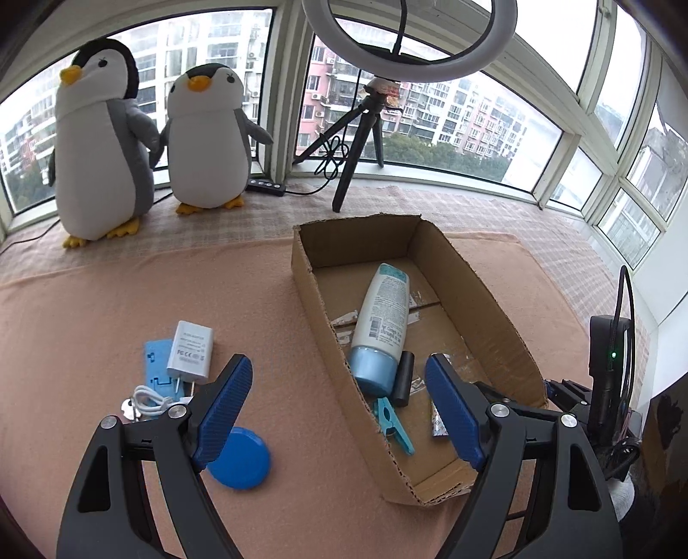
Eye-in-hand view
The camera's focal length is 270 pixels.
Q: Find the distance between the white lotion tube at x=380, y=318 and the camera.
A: Approx. 8.9 inches
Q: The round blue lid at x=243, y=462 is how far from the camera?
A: Approx. 5.7 inches
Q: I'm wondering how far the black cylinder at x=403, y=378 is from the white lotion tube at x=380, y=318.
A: Approx. 2.2 inches
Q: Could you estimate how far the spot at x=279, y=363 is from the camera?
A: Approx. 8.5 inches
